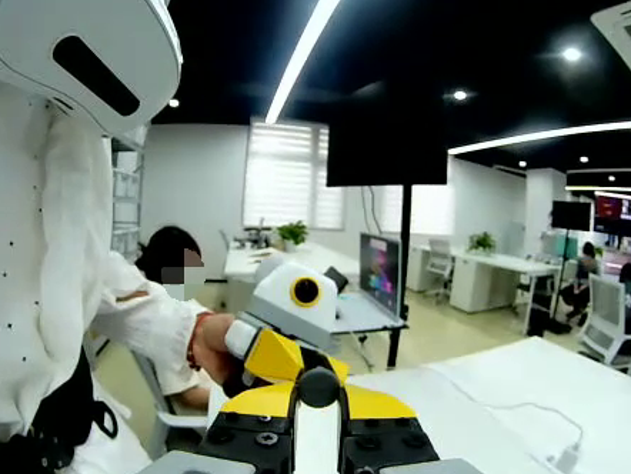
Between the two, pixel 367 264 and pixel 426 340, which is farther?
pixel 426 340

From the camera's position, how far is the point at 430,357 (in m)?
2.434

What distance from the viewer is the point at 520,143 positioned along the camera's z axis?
4.472 m

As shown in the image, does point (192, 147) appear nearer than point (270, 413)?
No

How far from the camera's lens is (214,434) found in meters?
0.065

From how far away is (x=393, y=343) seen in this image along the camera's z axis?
3.277ft

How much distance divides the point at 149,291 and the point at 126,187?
8.171ft

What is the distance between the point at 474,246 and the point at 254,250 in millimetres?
3156

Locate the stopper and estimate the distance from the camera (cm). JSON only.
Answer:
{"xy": [317, 384], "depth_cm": 11.1}

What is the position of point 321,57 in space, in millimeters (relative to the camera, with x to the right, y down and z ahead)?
(77, -1969, 2915)

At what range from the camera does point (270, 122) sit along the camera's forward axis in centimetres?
430.5

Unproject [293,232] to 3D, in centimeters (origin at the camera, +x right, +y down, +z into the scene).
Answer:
(-23.1, -5.1, 318.2)

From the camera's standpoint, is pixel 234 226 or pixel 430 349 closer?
pixel 430 349

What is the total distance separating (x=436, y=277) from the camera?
441.5 cm

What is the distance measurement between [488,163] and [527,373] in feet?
19.424

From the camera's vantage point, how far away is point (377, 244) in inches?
39.06

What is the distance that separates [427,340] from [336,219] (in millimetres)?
2526

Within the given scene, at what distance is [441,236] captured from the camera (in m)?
5.182
